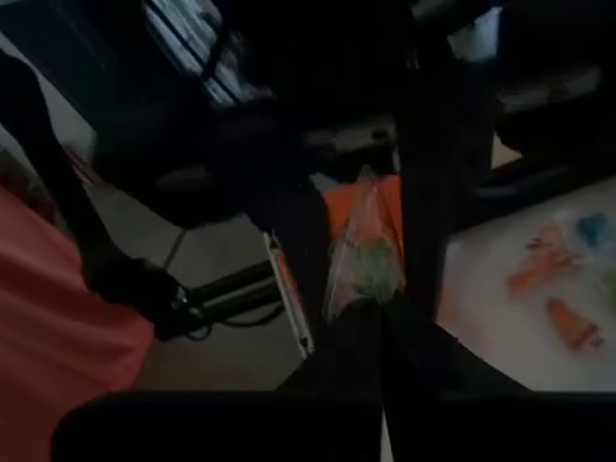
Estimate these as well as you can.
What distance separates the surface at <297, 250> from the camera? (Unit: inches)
5.4
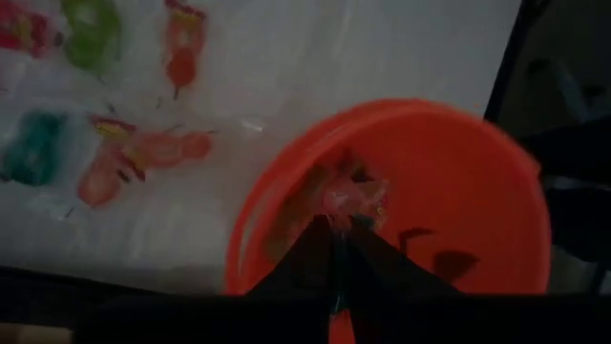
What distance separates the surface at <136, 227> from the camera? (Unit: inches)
7.8
